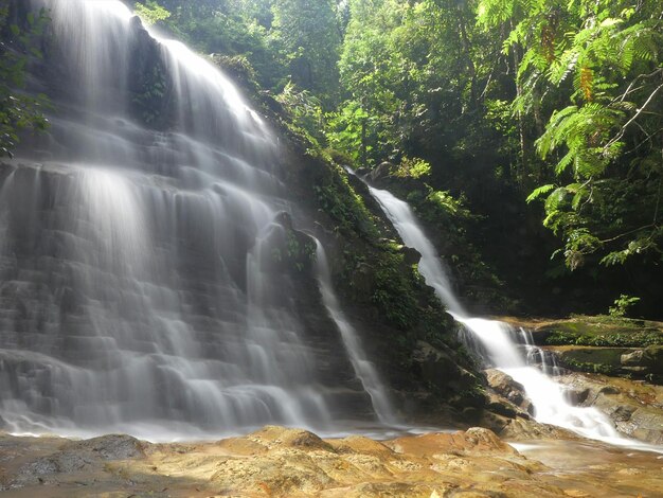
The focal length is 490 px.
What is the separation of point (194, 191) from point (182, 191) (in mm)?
397

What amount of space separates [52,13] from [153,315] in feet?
33.8

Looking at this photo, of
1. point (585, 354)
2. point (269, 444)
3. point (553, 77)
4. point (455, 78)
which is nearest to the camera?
point (553, 77)

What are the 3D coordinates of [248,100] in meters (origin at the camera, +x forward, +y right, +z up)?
(17.77, -3.04, 5.44)

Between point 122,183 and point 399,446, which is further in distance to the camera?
point 122,183

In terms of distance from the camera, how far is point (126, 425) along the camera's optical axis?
6.97 metres

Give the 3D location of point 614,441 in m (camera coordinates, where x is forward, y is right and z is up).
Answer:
(9.26, 5.39, -3.66)

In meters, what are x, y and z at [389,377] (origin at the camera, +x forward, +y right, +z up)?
(10.37, 1.23, -2.74)

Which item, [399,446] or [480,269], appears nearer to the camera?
[399,446]

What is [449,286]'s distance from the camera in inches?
704

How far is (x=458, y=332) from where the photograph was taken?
12.9 metres

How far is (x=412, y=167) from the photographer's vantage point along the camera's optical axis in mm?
22375

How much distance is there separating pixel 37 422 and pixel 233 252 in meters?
5.32

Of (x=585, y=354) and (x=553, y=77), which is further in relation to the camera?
(x=585, y=354)

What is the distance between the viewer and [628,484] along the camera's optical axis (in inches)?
195

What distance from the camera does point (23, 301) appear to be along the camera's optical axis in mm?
7586

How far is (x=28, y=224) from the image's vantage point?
840cm

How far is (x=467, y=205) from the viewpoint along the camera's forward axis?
2253cm

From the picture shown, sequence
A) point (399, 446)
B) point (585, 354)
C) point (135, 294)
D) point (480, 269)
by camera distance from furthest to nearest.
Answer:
point (480, 269)
point (585, 354)
point (135, 294)
point (399, 446)

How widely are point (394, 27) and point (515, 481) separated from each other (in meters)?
30.8

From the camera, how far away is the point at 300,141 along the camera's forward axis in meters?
15.9

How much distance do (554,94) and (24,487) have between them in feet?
57.9

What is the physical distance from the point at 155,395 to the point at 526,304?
1536 cm
